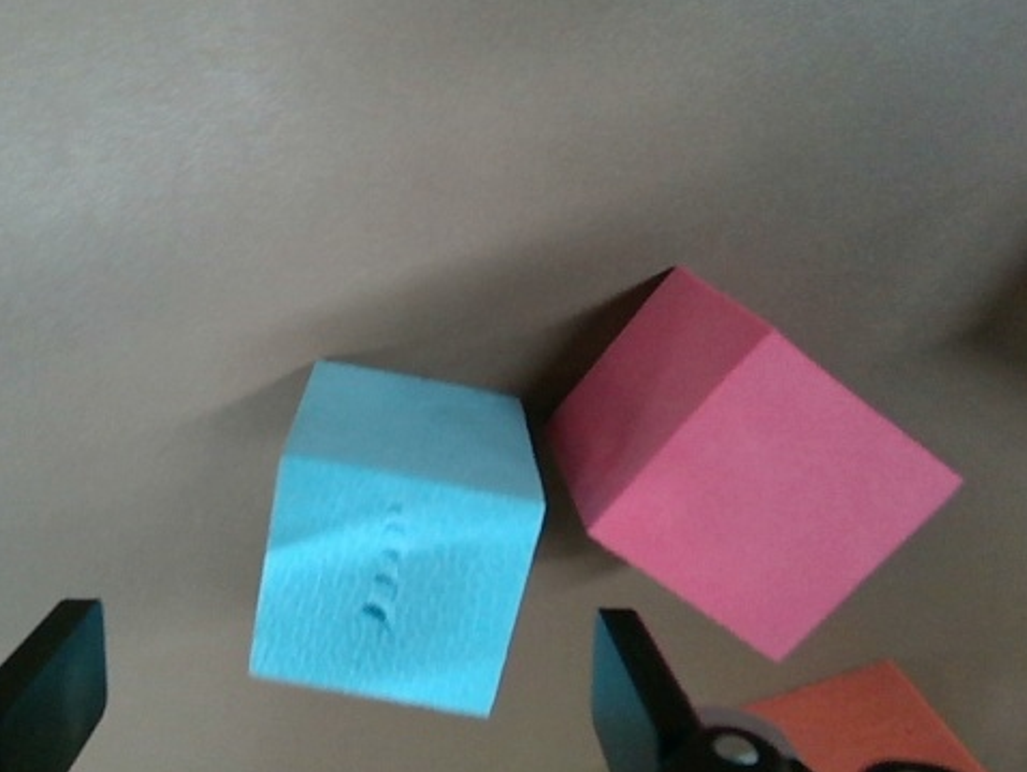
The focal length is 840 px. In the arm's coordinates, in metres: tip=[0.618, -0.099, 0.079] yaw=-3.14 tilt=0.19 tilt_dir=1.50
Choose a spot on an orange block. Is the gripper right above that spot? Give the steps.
Orange block: pixel (847, 723)
Spot straight below the gripper: (357, 582)
Gap right in the picture ≈ 0.145 m
Gap up in the picture ≈ -0.080 m
Picture right, in the arm's axes = (cos(yaw), sin(yaw)) = (cos(-3.14), sin(-3.14)) = (-1.000, -0.002)
Picture up, in the arm's axes = (-sin(yaw), cos(yaw)) = (0.002, -1.000)
Move = gap right × picture right + gap up × picture up = 0.145 × (-1.000, -0.002) + (-0.080) × (0.002, -1.000) = (-0.145, 0.080) m
New position = tip + move = (0.618, -0.099) + (-0.145, 0.080) = (0.473, -0.019) m
Distance to move = √((-0.145)² + 0.080²) = 0.166 m
Lined up (within 0.02 m)? 0.166 ≥ 0.02, so no
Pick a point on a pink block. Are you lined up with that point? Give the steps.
Pink block: pixel (722, 465)
Spot straight below the gripper: (357, 582)
Gap right in the picture ≈ 0.081 m
Gap up in the picture ≈ 0.027 m
Picture right, in the arm's axes = (cos(yaw), sin(yaw)) = (cos(-3.14), sin(-3.14)) = (-1.000, -0.002)
Picture up, in the arm's axes = (-sin(yaw), cos(yaw)) = (0.002, -1.000)
Move = gap right × picture right + gap up × picture up = 0.081 × (-1.000, -0.002) + 0.027 × (0.002, -1.000) = (-0.081, -0.027) m
New position = tip + move = (0.618, -0.099) + (-0.081, -0.027) = (0.537, -0.126) m
Distance to move = √((-0.081)² + (-0.027)²) = 0.085 m
Lined up (within 0.02 m)? 0.085 ≥ 0.02, so no
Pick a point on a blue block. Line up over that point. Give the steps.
Blue block: pixel (407, 515)
Spot straight below the gripper: (357, 582)
Gap right in the picture ≈ 0.012 m
Gap up in the picture ≈ 0.017 m
Picture right, in the arm's axes = (cos(yaw), sin(yaw)) = (cos(-3.14), sin(-3.14)) = (-1.000, -0.002)
Picture up, in the arm's axes = (-sin(yaw), cos(yaw)) = (0.002, -1.000)
Move = gap right × picture right + gap up × picture up = 0.012 × (-1.000, -0.002) + 0.017 × (0.002, -1.000) = (-0.012, -0.017) m
New position = tip + move = (0.618, -0.099) + (-0.012, -0.017) = (0.606, -0.116) m
Distance to move = √((-0.012)² + (-0.017)²) = 0.021 m
Lined up to begin with (within 0.02 m)? 0.021 ≥ 0.02, so no
